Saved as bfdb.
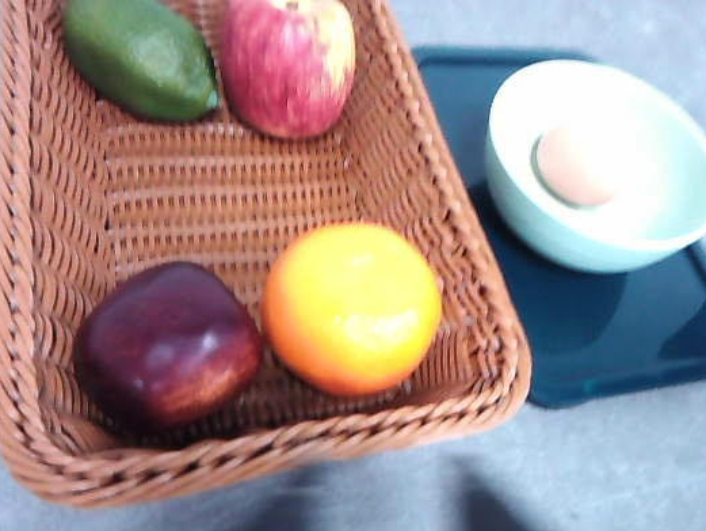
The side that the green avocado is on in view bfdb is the left.
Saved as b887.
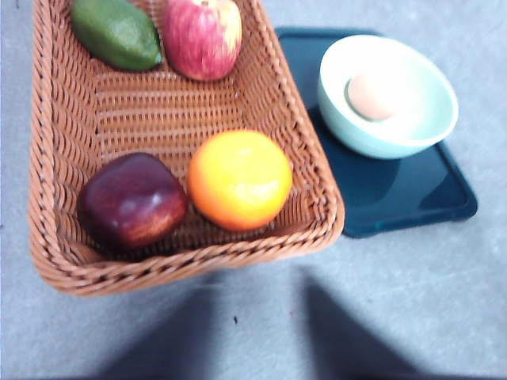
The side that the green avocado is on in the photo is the left.
